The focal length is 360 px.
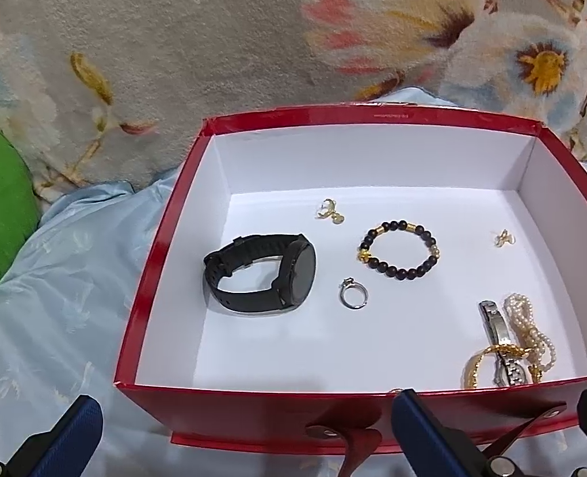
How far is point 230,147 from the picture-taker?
0.31m

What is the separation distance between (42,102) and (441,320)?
0.44m

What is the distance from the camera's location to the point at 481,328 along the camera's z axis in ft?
0.76

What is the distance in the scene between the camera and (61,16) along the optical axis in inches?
9.25

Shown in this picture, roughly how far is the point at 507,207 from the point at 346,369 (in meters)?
0.24

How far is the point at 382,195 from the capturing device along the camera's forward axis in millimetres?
333

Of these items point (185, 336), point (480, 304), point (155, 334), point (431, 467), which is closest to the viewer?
point (431, 467)

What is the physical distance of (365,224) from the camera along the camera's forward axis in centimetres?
30.9

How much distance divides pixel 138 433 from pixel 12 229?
32.7 cm

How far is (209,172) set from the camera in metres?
0.29

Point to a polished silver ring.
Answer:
(351, 293)

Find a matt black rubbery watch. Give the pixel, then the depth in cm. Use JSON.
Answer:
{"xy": [262, 275], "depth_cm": 27.7}

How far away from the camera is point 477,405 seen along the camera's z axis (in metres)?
0.12

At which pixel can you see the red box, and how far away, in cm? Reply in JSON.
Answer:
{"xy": [243, 412], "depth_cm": 13.7}

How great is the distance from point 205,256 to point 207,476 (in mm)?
160

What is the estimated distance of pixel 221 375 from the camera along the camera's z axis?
221 mm

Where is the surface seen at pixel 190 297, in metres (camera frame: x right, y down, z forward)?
(-0.068, 0.039, 0.227)

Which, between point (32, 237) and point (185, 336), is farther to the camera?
point (32, 237)

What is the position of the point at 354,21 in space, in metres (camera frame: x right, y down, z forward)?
(0.061, -0.198, 0.276)

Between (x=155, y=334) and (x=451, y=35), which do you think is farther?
(x=451, y=35)
